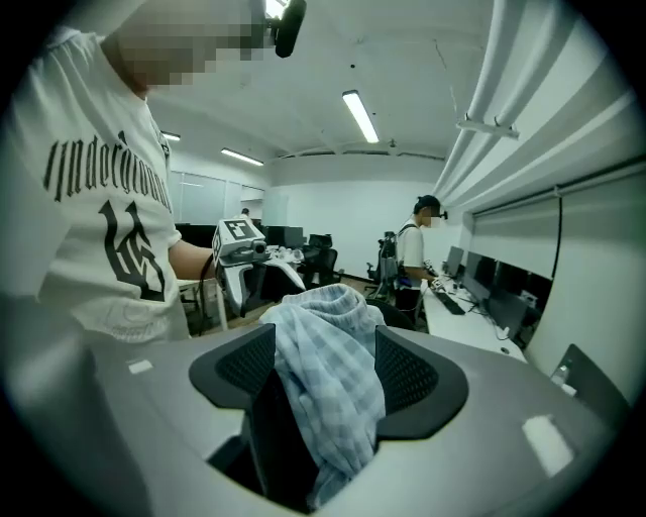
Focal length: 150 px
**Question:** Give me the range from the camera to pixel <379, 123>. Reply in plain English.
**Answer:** The depth of pixel <379, 123> is 227.3 centimetres.

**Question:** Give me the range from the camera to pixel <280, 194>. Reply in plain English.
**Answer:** The depth of pixel <280, 194> is 475.7 centimetres.

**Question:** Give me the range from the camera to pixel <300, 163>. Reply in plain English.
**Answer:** The depth of pixel <300, 163> is 440.3 centimetres.

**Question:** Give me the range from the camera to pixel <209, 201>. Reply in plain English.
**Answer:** The depth of pixel <209, 201> is 339.3 centimetres.

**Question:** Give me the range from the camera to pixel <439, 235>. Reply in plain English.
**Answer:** The depth of pixel <439, 235> is 283.1 centimetres.

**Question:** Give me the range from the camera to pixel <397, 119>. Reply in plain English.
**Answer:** The depth of pixel <397, 119> is 202.4 centimetres.

